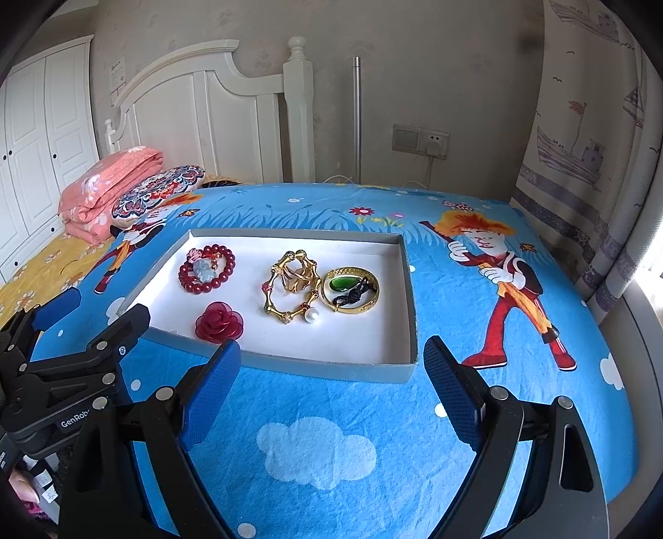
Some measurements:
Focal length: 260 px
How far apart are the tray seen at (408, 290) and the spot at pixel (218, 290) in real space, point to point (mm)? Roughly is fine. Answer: Close to 203 millimetres.
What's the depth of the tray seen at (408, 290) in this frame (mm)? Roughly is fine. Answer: It's roughly 229 millimetres from the lens.
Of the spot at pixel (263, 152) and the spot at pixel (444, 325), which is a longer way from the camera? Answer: The spot at pixel (263, 152).
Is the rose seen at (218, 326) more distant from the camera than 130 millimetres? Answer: yep
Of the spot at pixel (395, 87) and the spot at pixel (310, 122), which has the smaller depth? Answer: The spot at pixel (395, 87) is closer.
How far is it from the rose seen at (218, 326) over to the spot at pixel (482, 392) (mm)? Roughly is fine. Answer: The distance is about 203 millimetres.
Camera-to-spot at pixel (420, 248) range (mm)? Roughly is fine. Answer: Around 329 millimetres.
